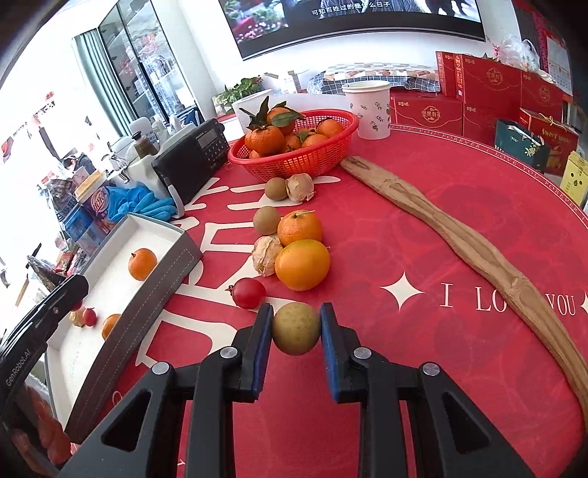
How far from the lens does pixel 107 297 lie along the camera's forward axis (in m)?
0.223

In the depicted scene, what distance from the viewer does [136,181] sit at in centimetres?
29.4

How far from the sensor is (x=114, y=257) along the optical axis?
0.934ft

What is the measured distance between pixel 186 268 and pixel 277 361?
13.1 centimetres

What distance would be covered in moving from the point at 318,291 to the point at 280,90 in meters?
1.820

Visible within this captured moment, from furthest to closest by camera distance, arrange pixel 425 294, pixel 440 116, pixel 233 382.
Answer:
pixel 440 116
pixel 425 294
pixel 233 382

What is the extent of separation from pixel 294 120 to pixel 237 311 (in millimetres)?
231

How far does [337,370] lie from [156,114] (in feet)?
8.854

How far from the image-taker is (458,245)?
0.442 ft

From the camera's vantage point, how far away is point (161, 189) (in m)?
0.299

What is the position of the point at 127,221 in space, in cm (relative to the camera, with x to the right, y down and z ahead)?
(-27.7, -4.9, 29.5)

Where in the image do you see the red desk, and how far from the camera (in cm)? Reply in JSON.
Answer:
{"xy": [422, 228], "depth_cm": 16.5}

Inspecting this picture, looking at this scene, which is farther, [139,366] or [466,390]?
[139,366]

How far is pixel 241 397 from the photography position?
0.065 m

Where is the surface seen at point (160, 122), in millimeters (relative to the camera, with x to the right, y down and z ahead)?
(-234, -221, 292)

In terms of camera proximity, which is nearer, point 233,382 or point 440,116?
point 233,382

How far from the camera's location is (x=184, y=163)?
296 mm

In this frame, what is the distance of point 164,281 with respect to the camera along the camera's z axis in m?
0.183
